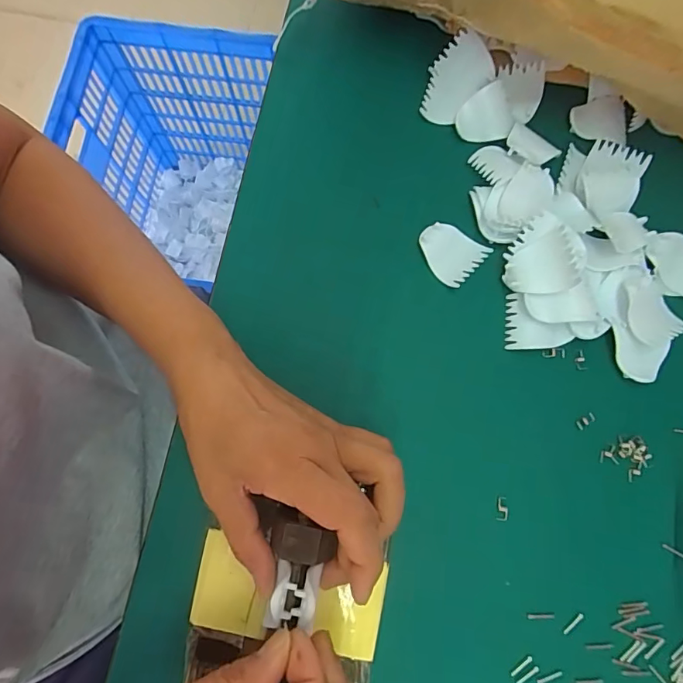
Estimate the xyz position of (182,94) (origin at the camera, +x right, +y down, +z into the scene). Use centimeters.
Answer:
(-30.9, -48.1, 90.9)

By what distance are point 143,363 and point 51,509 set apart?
13.5cm

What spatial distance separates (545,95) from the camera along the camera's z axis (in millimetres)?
365

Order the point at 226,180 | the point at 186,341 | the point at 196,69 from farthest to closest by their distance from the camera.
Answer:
the point at 226,180, the point at 196,69, the point at 186,341

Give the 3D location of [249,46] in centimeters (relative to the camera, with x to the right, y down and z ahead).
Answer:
(-15.4, -49.4, 78.4)

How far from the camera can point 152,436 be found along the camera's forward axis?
378 millimetres

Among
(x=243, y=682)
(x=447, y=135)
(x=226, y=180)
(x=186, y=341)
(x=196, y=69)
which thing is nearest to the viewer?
(x=243, y=682)

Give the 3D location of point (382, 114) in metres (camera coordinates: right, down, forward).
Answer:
(0.031, -0.175, 0.361)

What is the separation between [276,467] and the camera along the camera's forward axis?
22.6 centimetres

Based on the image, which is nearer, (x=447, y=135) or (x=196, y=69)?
(x=447, y=135)

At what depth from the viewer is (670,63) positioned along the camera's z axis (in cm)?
26.7

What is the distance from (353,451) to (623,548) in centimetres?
18.4

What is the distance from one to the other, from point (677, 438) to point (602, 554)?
9.1cm

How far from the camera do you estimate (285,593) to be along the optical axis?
0.232 metres

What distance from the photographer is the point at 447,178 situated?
1.141 feet

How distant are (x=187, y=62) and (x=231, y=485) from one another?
844 mm

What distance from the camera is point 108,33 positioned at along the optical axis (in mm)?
781

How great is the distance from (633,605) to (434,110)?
1.171ft

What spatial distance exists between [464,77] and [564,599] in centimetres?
36.4

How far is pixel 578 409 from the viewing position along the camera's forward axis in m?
0.308

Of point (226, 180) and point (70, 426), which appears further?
point (226, 180)

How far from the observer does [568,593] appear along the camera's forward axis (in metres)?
0.281
